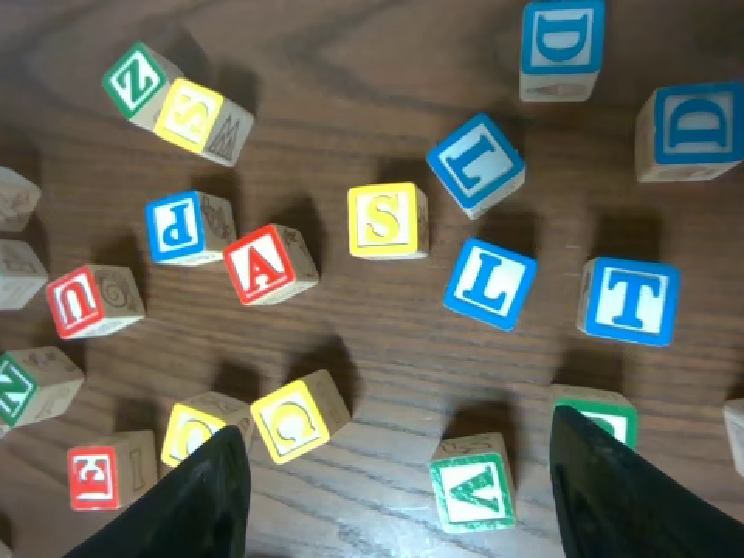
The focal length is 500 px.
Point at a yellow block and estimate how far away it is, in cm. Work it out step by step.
Location: (194, 103)
Opposite edges: (176, 144), (201, 86)
Span in the image = sqrt((201 - 176)**2 + (144 - 86)**2) = 63 px
Physical span ~ 3.0 cm
Depth = focal length * physical span / span in the image = 500 * 3.0 / 63 = 23.8 cm
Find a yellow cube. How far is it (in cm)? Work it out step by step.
Location: (386, 206)
Opposite edges: (387, 185), (390, 259)
Span in the image = sqrt((390 - 387)**2 + (259 - 185)**2) = 74 px
Physical span ~ 3.2 cm
Depth = focal length * physical span / span in the image = 500 * 3.2 / 74 = 21.6 cm
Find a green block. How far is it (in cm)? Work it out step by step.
Location: (473, 493)
Opposite edges: (436, 499), (509, 488)
Span in the image = sqrt((509 - 436)**2 + (499 - 488)**2) = 74 px
Physical span ~ 3.0 cm
Depth = focal length * physical span / span in the image = 500 * 3.0 / 74 = 20.3 cm
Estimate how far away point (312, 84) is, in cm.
25.7
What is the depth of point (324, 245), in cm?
25.2
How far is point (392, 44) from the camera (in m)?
0.246
